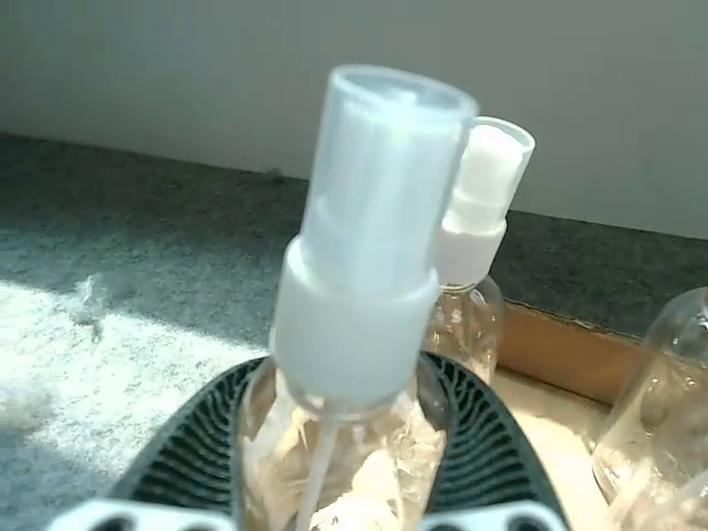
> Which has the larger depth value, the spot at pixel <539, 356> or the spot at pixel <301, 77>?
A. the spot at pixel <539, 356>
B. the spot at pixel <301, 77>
B
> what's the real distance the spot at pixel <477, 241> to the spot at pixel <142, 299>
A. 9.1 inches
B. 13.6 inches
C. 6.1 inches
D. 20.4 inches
A
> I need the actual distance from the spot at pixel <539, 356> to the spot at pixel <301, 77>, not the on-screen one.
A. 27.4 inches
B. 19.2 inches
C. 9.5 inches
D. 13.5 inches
C
